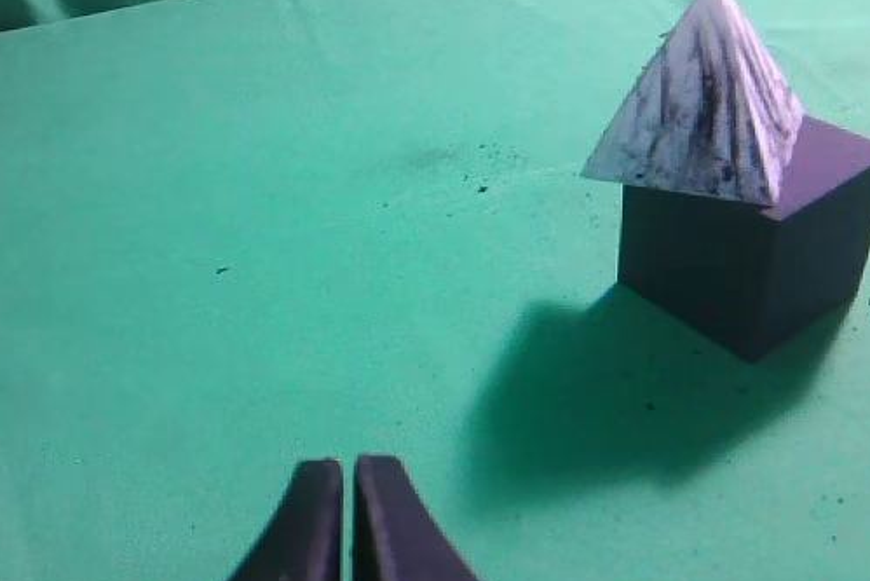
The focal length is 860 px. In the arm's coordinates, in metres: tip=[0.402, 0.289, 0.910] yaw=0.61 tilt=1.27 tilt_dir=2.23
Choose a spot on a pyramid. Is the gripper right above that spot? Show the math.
Pyramid: pixel (701, 102)
Going straight down, the gripper lands: below the image
Error right in the image ~ 0.110 m
Error up in the image ~ 0.184 m
Image right, in the arm's axes = (cos(yaw), sin(yaw)) = (cos(0.61), sin(0.61)) = (0.820, 0.573)
Image up, in the arm's axes = (-sin(yaw), cos(yaw)) = (-0.573, 0.820)
Move = error right * image right + error up * image up = 0.110 * (0.820, 0.573) + 0.184 * (-0.573, 0.820) = (-0.015, 0.214) m
Target = tip + move = (0.402, 0.289) + (-0.015, 0.214) = (0.387, 0.503) m
Length of the move = sqrt((-0.015)**2 + 0.214**2) = 0.215 m
Lined up (within 0.02 m)? 0.215 >= 0.02, so no
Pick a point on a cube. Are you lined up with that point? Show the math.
Cube: pixel (754, 248)
Going straight down, the gripper lands: below the image
Error right in the image ~ 0.120 m
Error up in the image ~ 0.151 m
Image right, in the arm's axes = (cos(yaw), sin(yaw)) = (cos(0.61), sin(0.61)) = (0.820, 0.573)
Image up, in the arm's axes = (-sin(yaw), cos(yaw)) = (-0.573, 0.820)
Move = error right * image right + error up * image up = 0.120 * (0.820, 0.573) + 0.151 * (-0.573, 0.820) = (0.012, 0.193) m
Target = tip + move = (0.402, 0.289) + (0.012, 0.193) = (0.414, 0.482) m
Length of the move = sqrt(0.012**2 + 0.193**2) = 0.193 m
Lined up (within 0.02 m)? 0.193 >= 0.02, so no
